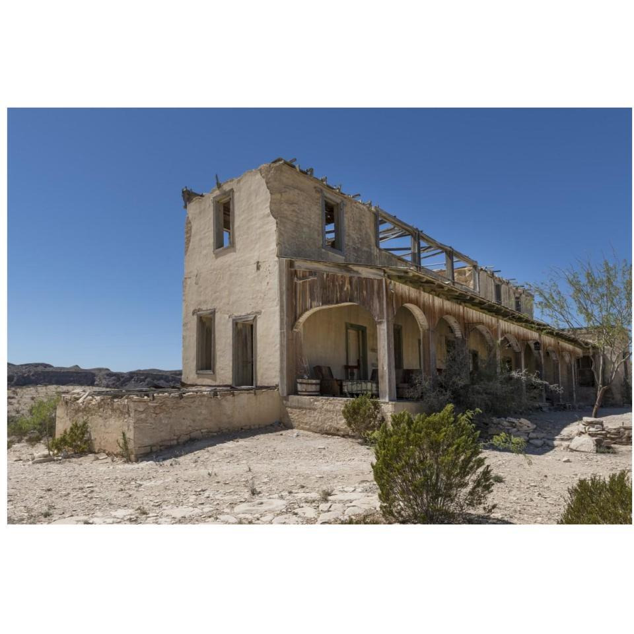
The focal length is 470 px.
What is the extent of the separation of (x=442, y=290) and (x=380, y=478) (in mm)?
8318

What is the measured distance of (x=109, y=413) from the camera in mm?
9805

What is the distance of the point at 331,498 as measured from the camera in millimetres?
5891

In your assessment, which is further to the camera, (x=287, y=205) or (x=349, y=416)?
(x=287, y=205)

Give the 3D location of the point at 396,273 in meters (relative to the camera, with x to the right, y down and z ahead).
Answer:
(1.83, -1.01, 10.72)

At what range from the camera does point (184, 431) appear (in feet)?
32.8

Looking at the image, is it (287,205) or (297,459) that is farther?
(287,205)

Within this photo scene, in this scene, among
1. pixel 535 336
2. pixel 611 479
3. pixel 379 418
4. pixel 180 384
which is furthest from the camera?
pixel 535 336

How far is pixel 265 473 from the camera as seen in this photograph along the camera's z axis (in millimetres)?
7477

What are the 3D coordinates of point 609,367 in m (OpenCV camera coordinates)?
(14.08, 2.43, 22.52)

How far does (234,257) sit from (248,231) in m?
0.92

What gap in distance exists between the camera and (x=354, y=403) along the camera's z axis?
33.6ft

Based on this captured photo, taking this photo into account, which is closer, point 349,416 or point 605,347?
point 349,416

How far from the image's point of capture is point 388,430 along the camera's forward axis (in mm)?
5352

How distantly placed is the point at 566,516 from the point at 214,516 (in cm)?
378

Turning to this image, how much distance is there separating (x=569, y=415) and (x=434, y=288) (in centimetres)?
768

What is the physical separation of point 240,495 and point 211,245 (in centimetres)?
970

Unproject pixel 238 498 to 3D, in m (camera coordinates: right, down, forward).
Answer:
(-1.01, 2.35, 6.04)

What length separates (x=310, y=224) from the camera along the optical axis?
13398 mm

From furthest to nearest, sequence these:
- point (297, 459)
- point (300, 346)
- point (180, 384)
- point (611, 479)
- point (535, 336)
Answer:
point (535, 336), point (180, 384), point (300, 346), point (297, 459), point (611, 479)

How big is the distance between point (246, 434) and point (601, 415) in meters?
11.9

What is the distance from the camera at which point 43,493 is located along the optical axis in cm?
679

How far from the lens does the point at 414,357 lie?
55.3 feet
